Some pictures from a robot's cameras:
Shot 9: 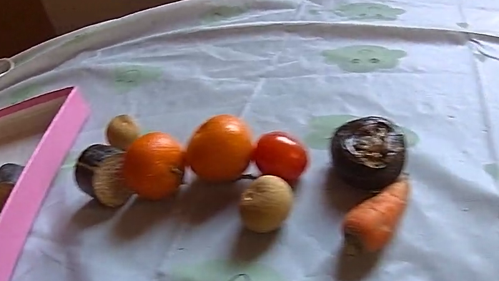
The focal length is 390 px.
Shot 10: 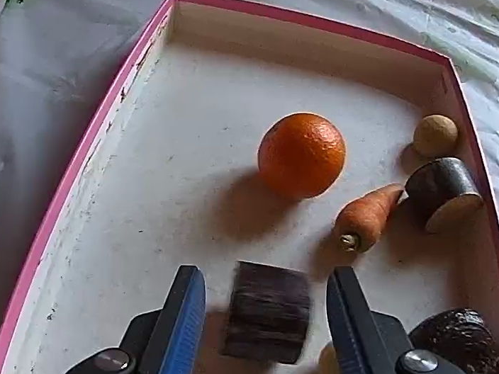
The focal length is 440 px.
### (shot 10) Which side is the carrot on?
right

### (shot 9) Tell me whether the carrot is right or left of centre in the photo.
right

